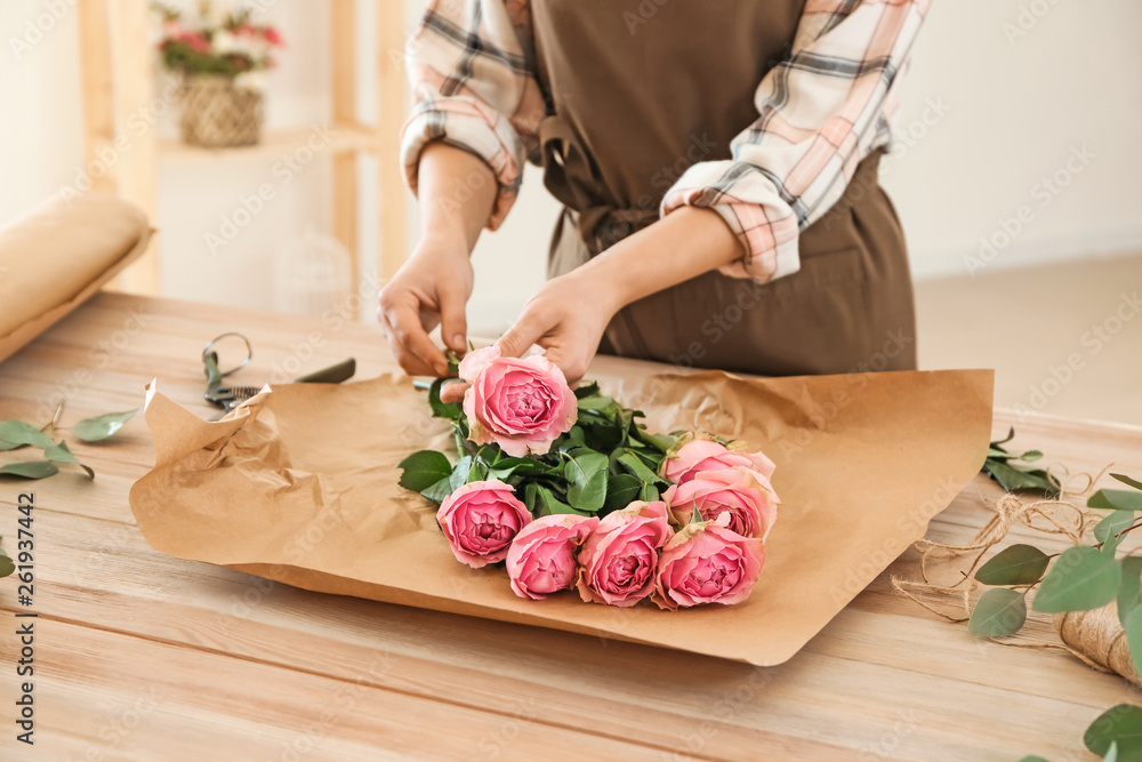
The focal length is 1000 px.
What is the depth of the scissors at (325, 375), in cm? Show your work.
Opposite edges: (203, 397), (355, 358)
Real size across the view ≈ 16.0 cm
Apparent size = √((355 - 203)² + (397 - 358)²) = 157 px
Distance from the camera = focal length · real size / apparent size = 1000 · 16.0 / 157 = 101.9 cm
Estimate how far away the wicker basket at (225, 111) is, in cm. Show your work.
Opposite edges: (178, 111), (263, 111)
Real size across the view ≈ 21.7 cm
Apparent size = 263 - 178 = 85 px
Distance from the camera = focal length · real size / apparent size = 1000 · 21.7 / 85 = 255.3 cm
